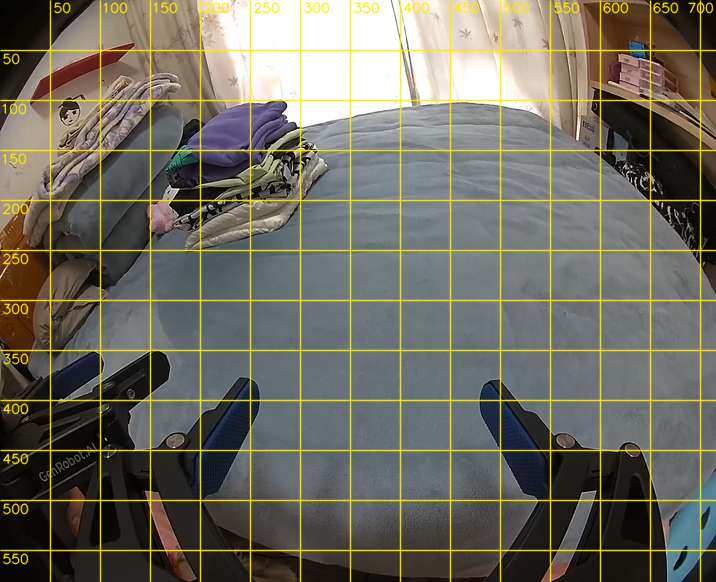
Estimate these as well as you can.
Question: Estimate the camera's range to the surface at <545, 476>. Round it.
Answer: 5 centimeters

